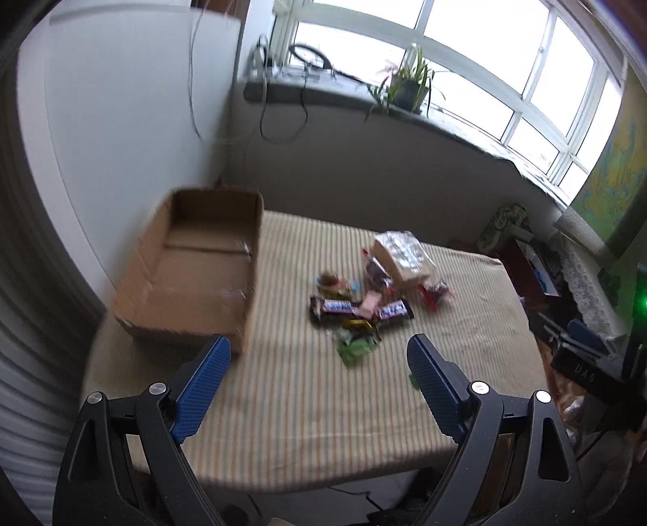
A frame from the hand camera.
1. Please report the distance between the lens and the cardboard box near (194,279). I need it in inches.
12.5 inches
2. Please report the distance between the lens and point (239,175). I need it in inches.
30.9 inches
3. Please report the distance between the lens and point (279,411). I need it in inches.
9.2 inches
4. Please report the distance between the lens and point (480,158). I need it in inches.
25.3 inches
